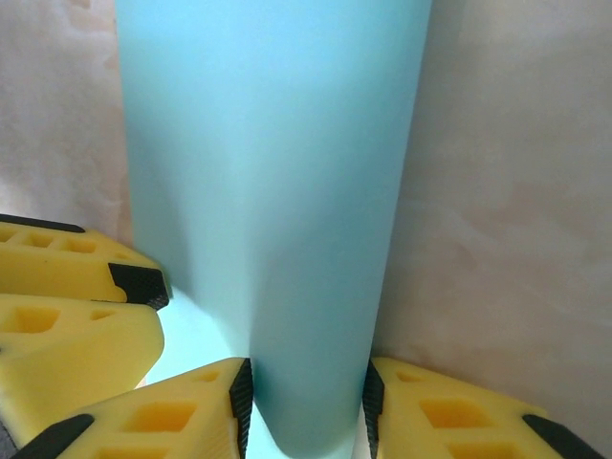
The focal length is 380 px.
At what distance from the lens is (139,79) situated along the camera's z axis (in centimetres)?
10.9

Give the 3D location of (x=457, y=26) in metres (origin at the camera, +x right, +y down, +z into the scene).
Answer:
(0.027, -0.037, 0.066)

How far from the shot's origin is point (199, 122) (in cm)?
9.6

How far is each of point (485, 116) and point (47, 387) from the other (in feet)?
0.336

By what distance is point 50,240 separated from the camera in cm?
12.3

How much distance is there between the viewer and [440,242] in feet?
0.254

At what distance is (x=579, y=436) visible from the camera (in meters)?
0.072

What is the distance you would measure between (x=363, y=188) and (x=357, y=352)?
38mm

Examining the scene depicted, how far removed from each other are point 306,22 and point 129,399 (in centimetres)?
7.8

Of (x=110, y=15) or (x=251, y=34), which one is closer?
(x=251, y=34)

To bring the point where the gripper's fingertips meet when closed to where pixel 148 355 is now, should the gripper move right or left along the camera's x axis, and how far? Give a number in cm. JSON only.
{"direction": "left", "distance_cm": 4.3}

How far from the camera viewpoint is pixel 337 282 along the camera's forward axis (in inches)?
3.11

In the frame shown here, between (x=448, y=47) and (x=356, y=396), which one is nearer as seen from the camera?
(x=448, y=47)

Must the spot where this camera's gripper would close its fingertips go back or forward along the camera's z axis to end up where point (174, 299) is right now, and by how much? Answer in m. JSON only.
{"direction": "forward", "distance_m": 0.034}

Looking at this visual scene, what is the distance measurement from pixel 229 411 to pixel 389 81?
0.232 feet

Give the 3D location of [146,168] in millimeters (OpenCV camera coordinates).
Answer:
(-50, -20, 117)

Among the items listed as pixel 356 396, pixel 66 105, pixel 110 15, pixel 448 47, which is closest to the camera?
pixel 448 47

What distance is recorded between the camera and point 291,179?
78 mm

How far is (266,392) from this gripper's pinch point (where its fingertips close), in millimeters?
12

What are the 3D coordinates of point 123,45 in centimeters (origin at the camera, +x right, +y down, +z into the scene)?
(-5.4, -5.6, 11.0)

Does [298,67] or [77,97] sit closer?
[298,67]

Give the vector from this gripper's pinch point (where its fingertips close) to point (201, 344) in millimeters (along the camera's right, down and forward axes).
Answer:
(-35, 1, 28)

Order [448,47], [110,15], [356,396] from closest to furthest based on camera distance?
1. [448,47]
2. [356,396]
3. [110,15]

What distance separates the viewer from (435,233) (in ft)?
0.254

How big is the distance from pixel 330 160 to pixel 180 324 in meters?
0.085

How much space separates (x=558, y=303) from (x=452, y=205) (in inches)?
1.03

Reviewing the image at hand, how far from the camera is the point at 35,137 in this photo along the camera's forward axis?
0.496 feet
